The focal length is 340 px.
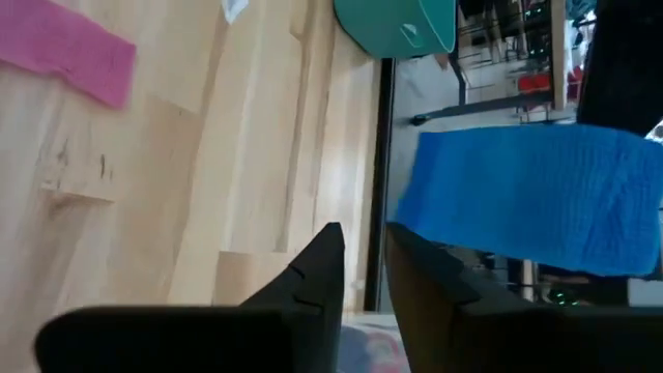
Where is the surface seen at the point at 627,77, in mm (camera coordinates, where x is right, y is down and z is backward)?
(137, -50, -153)

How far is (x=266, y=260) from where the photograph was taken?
0.338 metres

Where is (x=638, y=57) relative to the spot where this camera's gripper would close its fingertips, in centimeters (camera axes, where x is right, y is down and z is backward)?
(12.9, -7.7, -4.2)

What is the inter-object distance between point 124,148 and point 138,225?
54 mm

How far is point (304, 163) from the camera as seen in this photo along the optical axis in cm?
39.4

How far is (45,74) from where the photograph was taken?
194 millimetres

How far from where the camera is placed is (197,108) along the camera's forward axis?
279mm

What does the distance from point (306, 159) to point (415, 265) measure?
12.91 inches

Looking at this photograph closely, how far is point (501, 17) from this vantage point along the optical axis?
7.605ft

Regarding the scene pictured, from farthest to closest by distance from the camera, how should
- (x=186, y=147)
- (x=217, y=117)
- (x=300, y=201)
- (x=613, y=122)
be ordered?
(x=300, y=201)
(x=217, y=117)
(x=186, y=147)
(x=613, y=122)

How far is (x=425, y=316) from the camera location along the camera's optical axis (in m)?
0.074

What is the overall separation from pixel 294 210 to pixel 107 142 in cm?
19.8

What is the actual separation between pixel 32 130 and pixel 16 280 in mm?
83

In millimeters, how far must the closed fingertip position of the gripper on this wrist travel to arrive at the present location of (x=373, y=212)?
425

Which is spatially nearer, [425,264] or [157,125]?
[425,264]

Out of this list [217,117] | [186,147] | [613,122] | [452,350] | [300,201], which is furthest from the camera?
[300,201]

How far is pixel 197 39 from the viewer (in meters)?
0.281

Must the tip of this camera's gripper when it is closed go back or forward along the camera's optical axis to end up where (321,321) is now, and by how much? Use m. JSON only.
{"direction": "back", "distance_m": 0.047}

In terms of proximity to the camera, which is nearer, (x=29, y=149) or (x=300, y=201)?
(x=29, y=149)

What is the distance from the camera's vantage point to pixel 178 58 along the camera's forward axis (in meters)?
0.266

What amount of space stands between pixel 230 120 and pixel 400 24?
271mm

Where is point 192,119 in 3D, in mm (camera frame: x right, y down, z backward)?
(-112, -54, -274)

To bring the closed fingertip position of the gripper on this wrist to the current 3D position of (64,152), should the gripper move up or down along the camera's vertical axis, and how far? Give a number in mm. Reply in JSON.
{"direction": "up", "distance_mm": 38}

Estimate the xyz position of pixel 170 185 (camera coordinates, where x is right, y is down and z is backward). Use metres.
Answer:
(-0.121, 0.000, -0.256)

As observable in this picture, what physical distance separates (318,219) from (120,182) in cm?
23.0

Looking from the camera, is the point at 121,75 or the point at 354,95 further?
the point at 354,95

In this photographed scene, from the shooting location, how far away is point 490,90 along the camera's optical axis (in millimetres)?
2767
